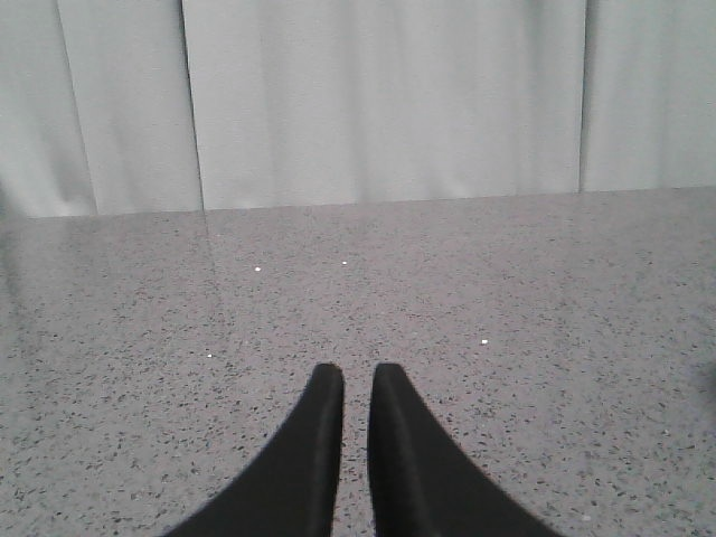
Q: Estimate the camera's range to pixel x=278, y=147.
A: Somewhere near 24.2 inches.
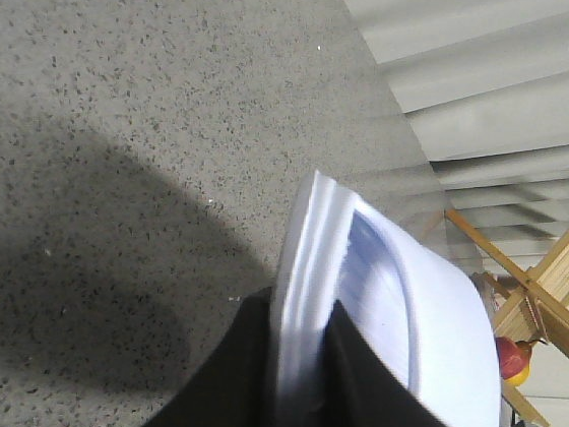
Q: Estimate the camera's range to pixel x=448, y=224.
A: Somewhere near 37.5 inches.
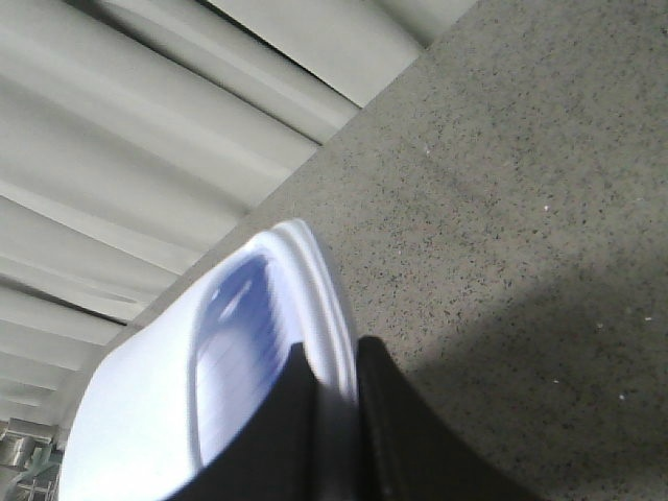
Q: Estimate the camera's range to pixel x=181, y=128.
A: Somewhere near 24.7 inches.
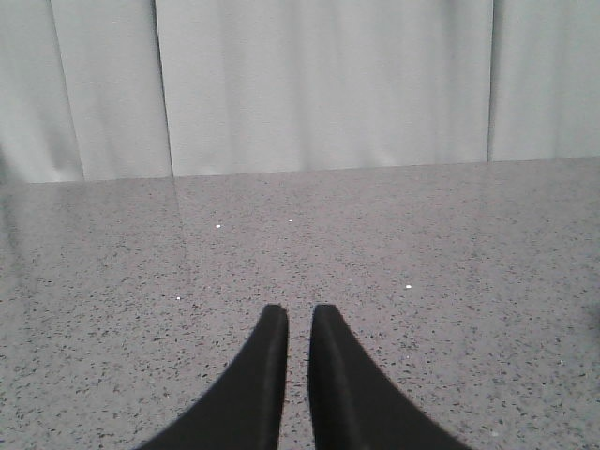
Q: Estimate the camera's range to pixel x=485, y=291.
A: Somewhere near 12.6 inches.
